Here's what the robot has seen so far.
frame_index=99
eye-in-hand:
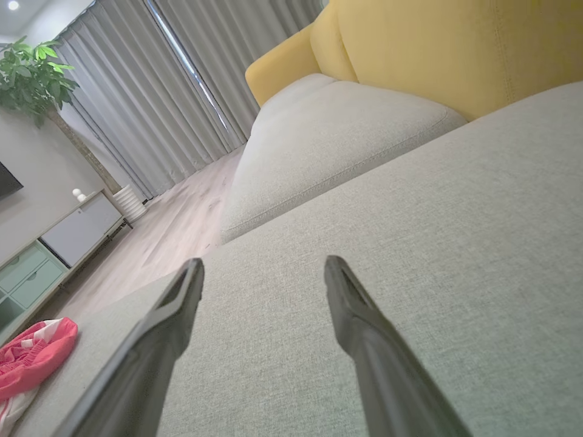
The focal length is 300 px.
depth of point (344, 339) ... 0.3 feet
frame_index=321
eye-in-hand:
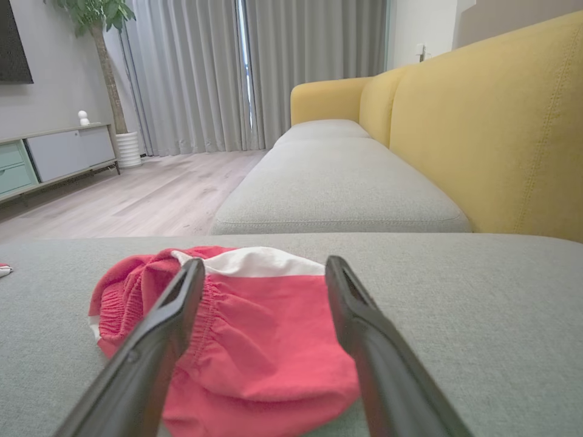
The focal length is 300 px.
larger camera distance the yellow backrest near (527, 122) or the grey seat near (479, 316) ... the yellow backrest
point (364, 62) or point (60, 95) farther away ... point (364, 62)
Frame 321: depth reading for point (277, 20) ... 10.8 feet
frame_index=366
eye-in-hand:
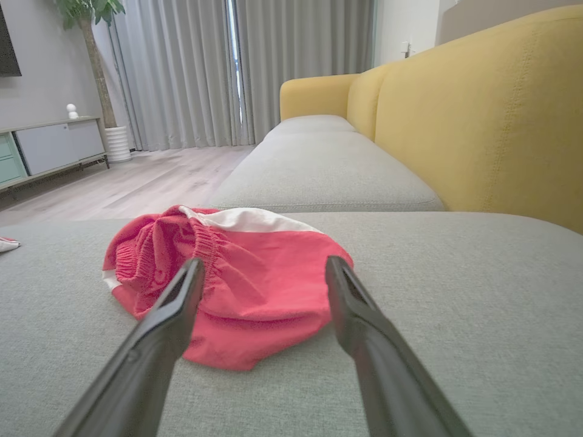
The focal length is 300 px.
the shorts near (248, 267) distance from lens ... 0.8 feet
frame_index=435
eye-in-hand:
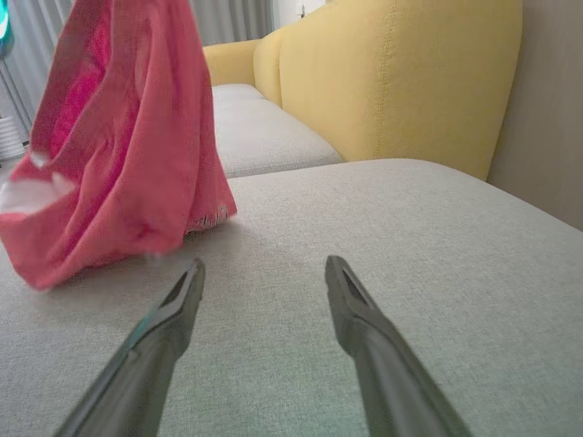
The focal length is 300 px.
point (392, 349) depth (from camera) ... 0.2 feet
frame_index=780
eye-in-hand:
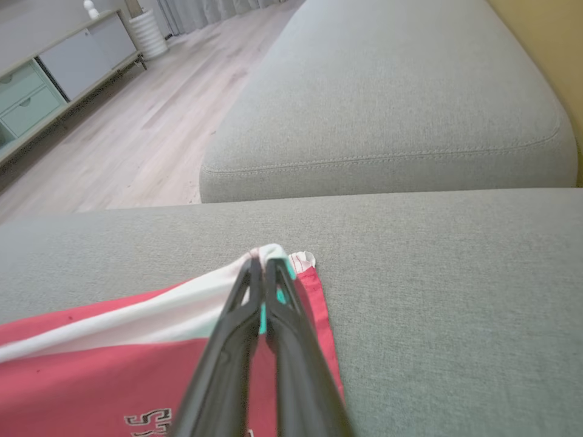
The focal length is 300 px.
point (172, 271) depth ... 0.9 feet
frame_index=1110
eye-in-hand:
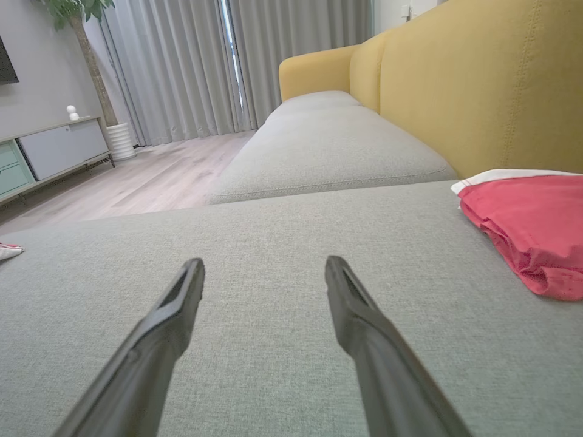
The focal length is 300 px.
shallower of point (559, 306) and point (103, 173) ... point (559, 306)
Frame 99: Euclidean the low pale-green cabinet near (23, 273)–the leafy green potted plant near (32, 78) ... 6.1 feet
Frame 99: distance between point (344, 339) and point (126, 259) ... 8.0 feet
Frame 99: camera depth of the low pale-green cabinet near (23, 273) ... 5.8 feet
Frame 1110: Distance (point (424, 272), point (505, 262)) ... 0.2 feet
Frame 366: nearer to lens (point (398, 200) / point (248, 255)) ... point (248, 255)
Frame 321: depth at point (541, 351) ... 0.8 feet
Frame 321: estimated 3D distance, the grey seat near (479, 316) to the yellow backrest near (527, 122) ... 1.4 feet
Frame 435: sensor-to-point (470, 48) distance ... 2.0 feet
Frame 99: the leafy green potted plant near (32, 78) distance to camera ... 8.2 feet
